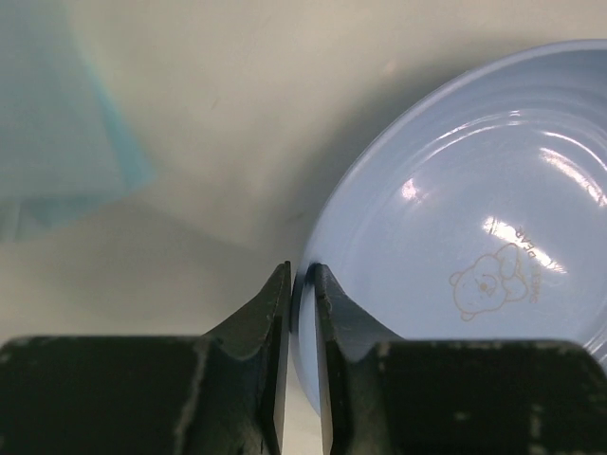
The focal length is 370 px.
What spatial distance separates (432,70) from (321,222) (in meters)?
0.071

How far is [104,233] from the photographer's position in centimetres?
14.7

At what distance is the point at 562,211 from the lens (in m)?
0.155

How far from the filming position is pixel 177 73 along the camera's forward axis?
13.0 centimetres

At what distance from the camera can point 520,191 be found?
150 mm

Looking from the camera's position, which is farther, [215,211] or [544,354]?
[215,211]

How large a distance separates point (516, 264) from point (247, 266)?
4.62 inches

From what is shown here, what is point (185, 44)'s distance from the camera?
12.7 cm

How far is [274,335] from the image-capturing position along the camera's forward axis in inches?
3.33

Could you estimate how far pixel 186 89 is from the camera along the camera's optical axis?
0.132 m

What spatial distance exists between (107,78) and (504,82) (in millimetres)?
139

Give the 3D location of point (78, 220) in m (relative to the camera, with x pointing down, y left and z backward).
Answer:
(-0.003, 0.089, -0.145)

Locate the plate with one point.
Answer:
(456, 190)

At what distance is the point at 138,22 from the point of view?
12.4cm

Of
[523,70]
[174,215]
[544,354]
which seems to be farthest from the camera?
[174,215]

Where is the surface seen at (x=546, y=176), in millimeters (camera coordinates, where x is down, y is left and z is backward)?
(-21, -99, -149)

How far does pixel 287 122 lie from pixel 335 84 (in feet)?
0.073

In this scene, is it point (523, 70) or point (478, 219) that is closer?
point (523, 70)
